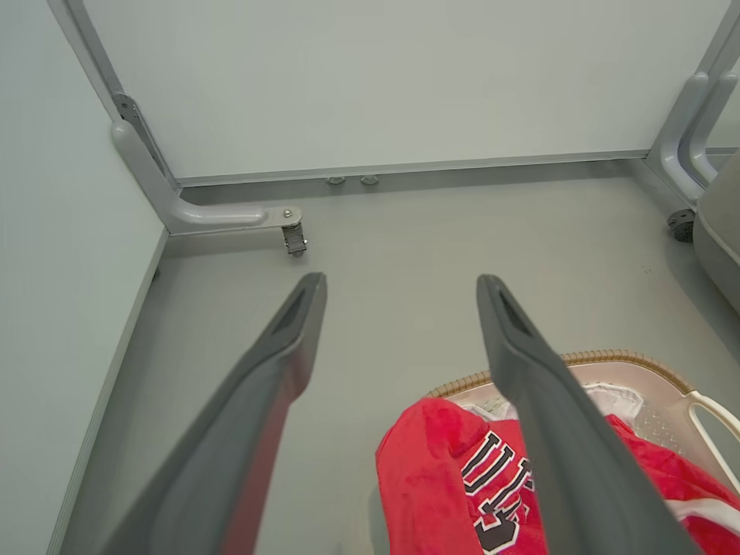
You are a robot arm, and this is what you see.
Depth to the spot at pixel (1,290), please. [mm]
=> 321 mm
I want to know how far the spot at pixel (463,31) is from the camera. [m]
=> 0.583 m
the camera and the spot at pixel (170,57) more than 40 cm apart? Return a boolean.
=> true
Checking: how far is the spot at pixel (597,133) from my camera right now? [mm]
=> 724 mm
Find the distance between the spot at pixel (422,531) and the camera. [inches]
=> 9.6 in
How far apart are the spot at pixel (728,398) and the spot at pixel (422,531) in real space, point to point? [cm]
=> 52.7 cm
